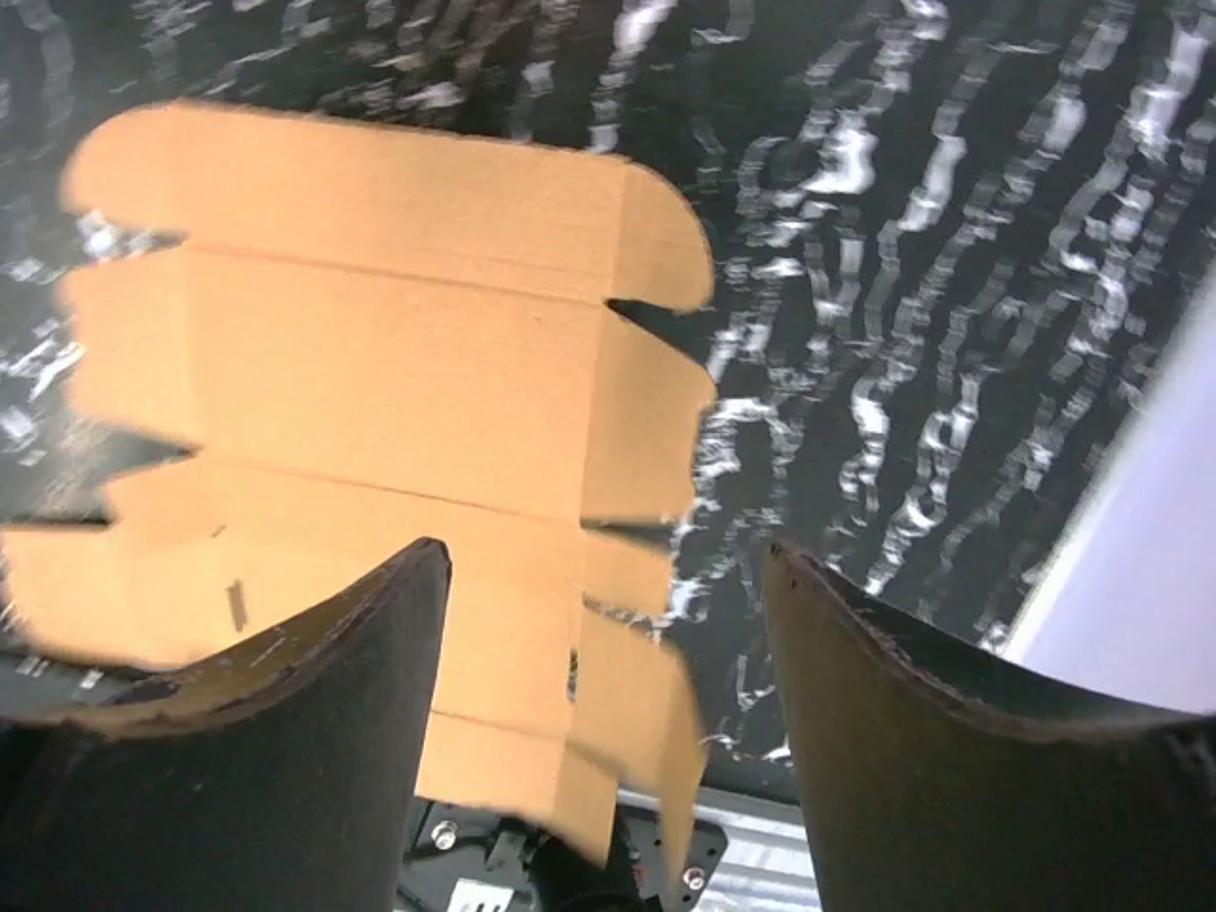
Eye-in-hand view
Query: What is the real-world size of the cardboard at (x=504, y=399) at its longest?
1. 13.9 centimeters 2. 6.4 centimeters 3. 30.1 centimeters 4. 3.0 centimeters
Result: 3.
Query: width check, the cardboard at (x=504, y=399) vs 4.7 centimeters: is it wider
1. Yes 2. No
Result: 1.
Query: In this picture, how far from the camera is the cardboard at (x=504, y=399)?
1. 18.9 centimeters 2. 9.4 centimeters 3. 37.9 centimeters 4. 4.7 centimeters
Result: 3.
